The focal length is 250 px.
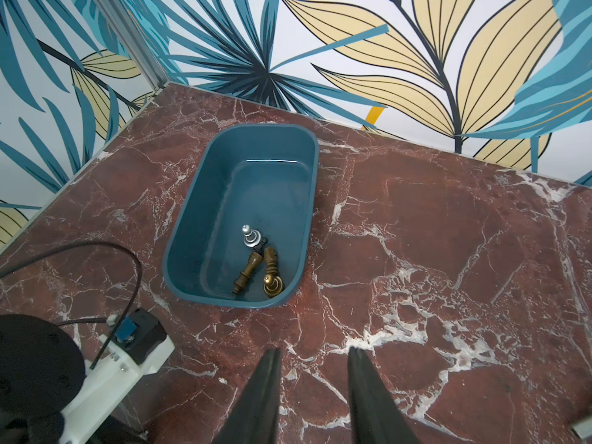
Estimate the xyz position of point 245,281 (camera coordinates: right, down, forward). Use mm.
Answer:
(-64, 70, 327)

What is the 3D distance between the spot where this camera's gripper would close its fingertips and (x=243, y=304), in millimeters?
176

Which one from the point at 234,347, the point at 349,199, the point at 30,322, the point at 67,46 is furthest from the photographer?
the point at 67,46

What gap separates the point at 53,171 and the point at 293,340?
1.845 feet

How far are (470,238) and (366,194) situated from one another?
0.149m

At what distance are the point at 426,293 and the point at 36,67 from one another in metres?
0.698

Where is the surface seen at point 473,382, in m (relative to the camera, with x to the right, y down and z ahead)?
(0.187, 0.157, 0.252)

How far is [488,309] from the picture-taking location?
27.8cm

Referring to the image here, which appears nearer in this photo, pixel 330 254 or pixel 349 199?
pixel 330 254

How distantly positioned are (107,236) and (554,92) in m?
0.644

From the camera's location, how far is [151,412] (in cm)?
28.9

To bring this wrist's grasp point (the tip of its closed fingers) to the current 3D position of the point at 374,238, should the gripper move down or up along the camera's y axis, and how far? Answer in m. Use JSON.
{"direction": "up", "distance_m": 0.028}

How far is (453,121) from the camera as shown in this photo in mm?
368

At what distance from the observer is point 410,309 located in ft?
0.959

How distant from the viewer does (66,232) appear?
0.424 meters

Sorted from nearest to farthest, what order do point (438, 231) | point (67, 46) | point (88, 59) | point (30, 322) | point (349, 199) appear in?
point (30, 322), point (438, 231), point (349, 199), point (67, 46), point (88, 59)

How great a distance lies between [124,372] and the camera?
0.720 feet

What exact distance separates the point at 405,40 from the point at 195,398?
482mm

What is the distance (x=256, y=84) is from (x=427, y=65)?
31.2 centimetres

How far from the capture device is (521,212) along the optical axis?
0.323m

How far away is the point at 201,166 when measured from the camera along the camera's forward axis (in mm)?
354

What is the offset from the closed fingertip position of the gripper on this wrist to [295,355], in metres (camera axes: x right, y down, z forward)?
(-0.007, 0.094, 0.196)

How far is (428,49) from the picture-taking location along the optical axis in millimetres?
313

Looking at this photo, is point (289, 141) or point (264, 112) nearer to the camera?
point (289, 141)

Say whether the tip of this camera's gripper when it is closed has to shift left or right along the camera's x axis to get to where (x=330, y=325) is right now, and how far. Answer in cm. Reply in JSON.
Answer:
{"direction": "right", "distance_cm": 3.6}

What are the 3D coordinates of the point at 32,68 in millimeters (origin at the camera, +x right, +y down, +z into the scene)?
(-440, -241, 443)
